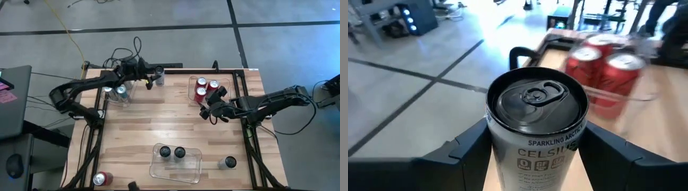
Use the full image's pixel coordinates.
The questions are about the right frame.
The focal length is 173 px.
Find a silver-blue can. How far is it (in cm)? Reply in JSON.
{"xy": [535, 132], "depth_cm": 7.9}
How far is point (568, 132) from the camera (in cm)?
8.0
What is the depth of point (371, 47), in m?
2.58
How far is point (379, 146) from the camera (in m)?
1.32
